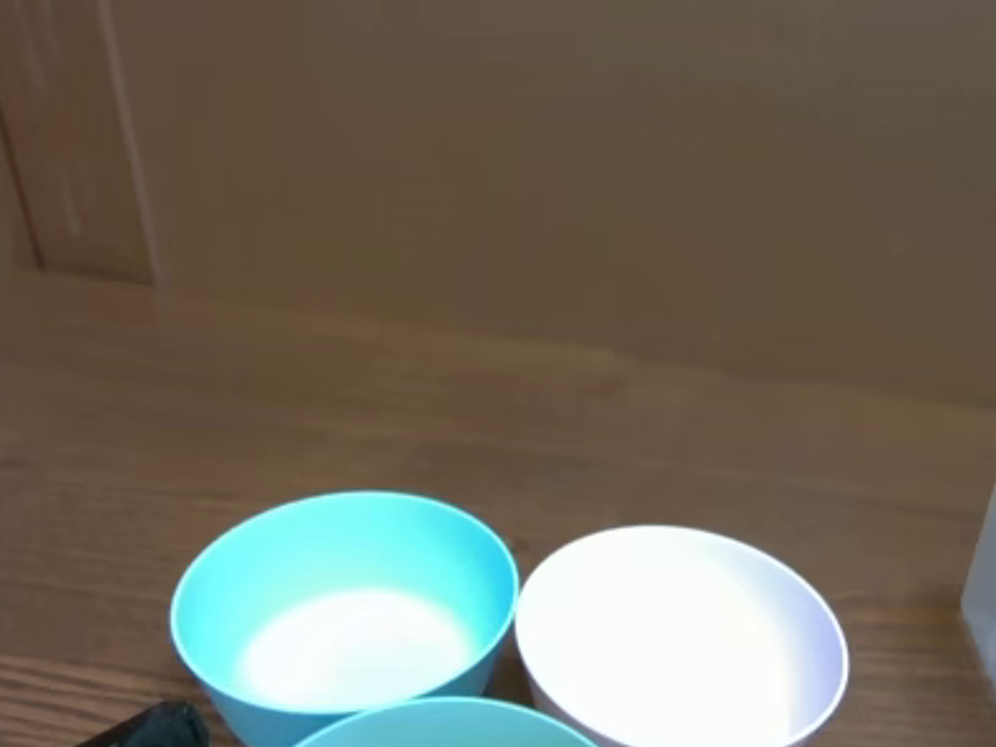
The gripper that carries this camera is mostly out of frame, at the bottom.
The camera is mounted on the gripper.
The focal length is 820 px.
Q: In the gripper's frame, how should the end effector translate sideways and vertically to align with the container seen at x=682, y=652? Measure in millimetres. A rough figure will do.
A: Right: 28 mm and down: 152 mm
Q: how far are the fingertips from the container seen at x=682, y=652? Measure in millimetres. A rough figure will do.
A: 253 mm
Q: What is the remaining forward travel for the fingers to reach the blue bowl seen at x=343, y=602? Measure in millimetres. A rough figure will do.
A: 214 mm
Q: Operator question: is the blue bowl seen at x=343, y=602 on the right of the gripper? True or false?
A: False
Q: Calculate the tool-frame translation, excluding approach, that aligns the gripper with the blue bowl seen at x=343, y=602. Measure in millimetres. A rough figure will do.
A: Left: 116 mm and down: 137 mm
